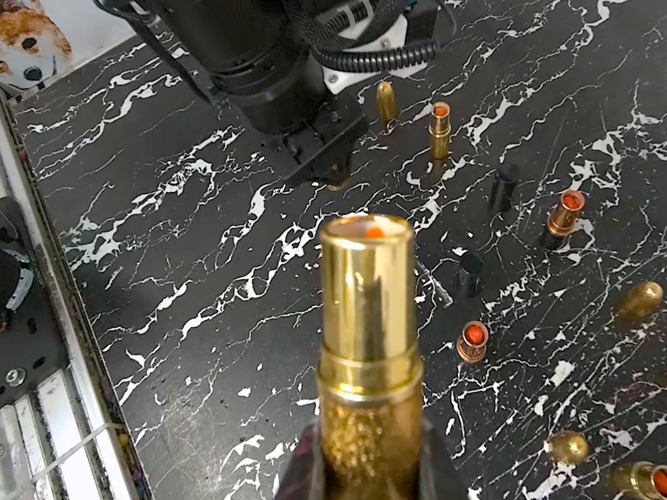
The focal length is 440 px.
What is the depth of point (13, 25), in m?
0.553
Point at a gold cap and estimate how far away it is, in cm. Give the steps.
Location: (372, 364)
Opposite edges: (324, 310), (415, 310)
Span in the image = 415 - 324 = 91 px
Actual span ≈ 1.5 cm
Depth = focal length * actual span / span in the image = 440 * 1.5 / 91 = 7.3 cm
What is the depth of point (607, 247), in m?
0.364
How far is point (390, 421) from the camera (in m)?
0.071
